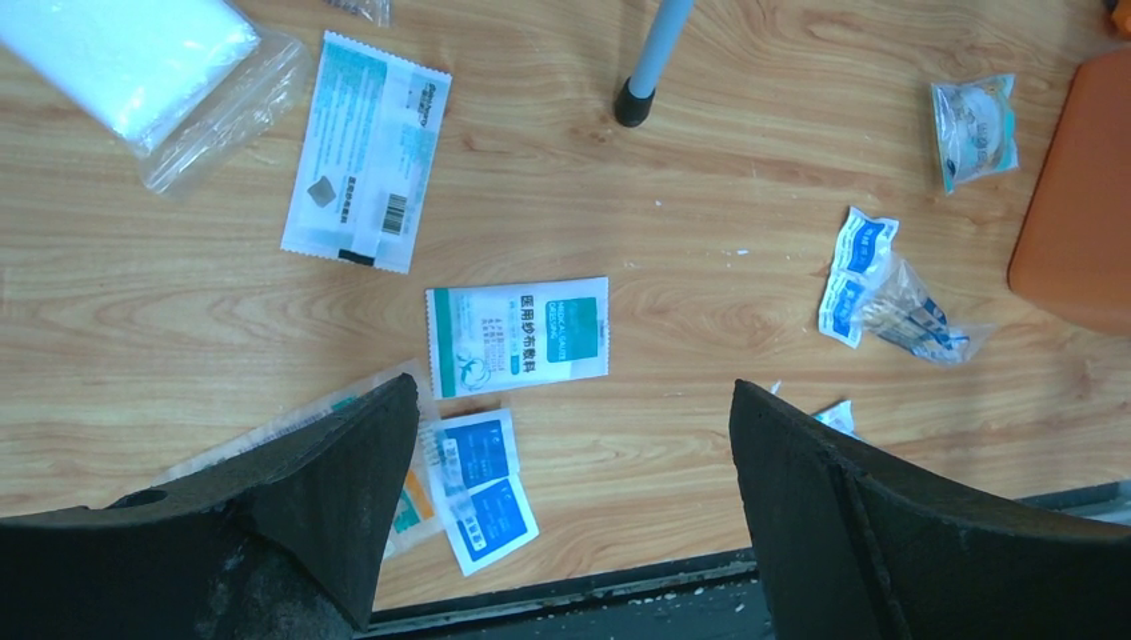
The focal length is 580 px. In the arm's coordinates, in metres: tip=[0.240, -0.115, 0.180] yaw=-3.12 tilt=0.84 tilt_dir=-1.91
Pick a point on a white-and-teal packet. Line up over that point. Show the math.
White-and-teal packet: at (518, 335)
Spot straight below the gripper: (450, 319)
Error right in the image ≈ 0.037 m
Error up in the image ≈ -0.010 m
Image right, in the arm's axes = (cos(yaw), sin(yaw)) = (cos(-3.12), sin(-3.12)) = (-1.000, -0.022)
Image up, in the arm's axes = (-sin(yaw), cos(yaw)) = (0.022, -1.000)
Move = error right · image right + error up · image up = 0.037 · (-1.000, -0.022) + (-0.010) · (0.022, -1.000) = (-0.037, 0.009) m
Goal = tip + move = (0.240, -0.115) + (-0.037, 0.009) = (0.203, -0.106) m
Length of the move = √((-0.037)² + 0.009²) = 0.038 m
Lined up already (within 0.02 m)? 0.038 ≥ 0.02, so no
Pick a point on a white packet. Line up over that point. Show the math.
White packet: at (367, 150)
Spot straight below the gripper: (450, 319)
Error right in the image ≈ -0.040 m
Error up in the image ≈ 0.084 m
Image right, in the arm's axes = (cos(yaw), sin(yaw)) = (cos(-3.12), sin(-3.12)) = (-1.000, -0.022)
Image up, in the arm's axes = (-sin(yaw), cos(yaw)) = (0.022, -1.000)
Move = error right · image right + error up · image up = -0.040 · (-1.000, -0.022) + 0.084 · (0.022, -1.000) = (0.042, -0.083) m
Goal = tip + move = (0.240, -0.115) + (0.042, -0.083) = (0.282, -0.198) m
Length of the move = √(0.042² + (-0.083)²) = 0.093 m
Lined up already (within 0.02 m)? 0.093 ≥ 0.02, so no
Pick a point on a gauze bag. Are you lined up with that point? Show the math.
Gauze bag: at (147, 60)
Spot straight below the gripper: (450, 319)
Error right in the image ≈ -0.123 m
Error up in the image ≈ 0.109 m
Image right, in the arm's axes = (cos(yaw), sin(yaw)) = (cos(-3.12), sin(-3.12)) = (-1.000, -0.022)
Image up, in the arm's axes = (-sin(yaw), cos(yaw)) = (0.022, -1.000)
Move = error right · image right + error up · image up = -0.123 · (-1.000, -0.022) + 0.109 · (0.022, -1.000) = (0.125, -0.106) m
Goal = tip + move = (0.240, -0.115) + (0.125, -0.106) = (0.365, -0.221) m
Length of the move = √(0.125² + (-0.106)²) = 0.164 m
Lined up (within 0.02 m)? 0.164 ≥ 0.02, so no
